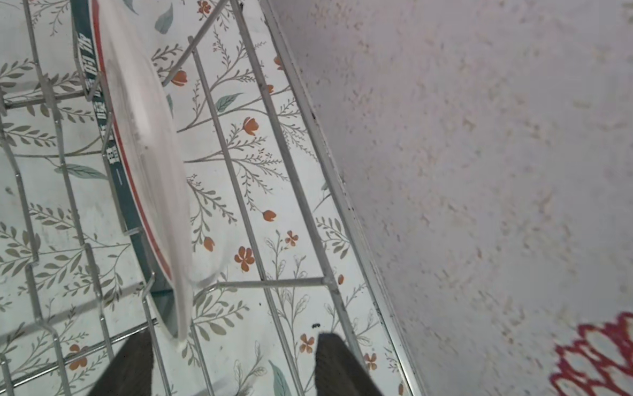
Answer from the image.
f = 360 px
<question>farther from camera: point column 604, row 136 or point column 499, row 328?
A) point column 604, row 136
B) point column 499, row 328</question>
<answer>B) point column 499, row 328</answer>
<question>the depth at point column 378, row 110?
A) 18 cm
B) 36 cm</question>
<answer>B) 36 cm</answer>
<question>what's the real distance point column 499, row 328 to point column 604, row 136
A) 33 cm
B) 16 cm
C) 66 cm</question>
<answer>B) 16 cm</answer>
<question>Figure out whether point column 115, row 44 or point column 515, row 5 is nearer the camera.
A) point column 115, row 44
B) point column 515, row 5</question>
<answer>A) point column 115, row 44</answer>
<question>Looking at this photo, what's the depth of point column 153, row 36?
A) 57 cm
B) 27 cm
C) 13 cm</question>
<answer>B) 27 cm</answer>
<question>Is point column 208, row 388 less than 20 cm away from where the picture was taken?
A) Yes
B) No</question>
<answer>B) No</answer>
<question>How far is point column 208, row 388 located from point column 115, row 44?
A) 24 cm
B) 48 cm</question>
<answer>A) 24 cm</answer>
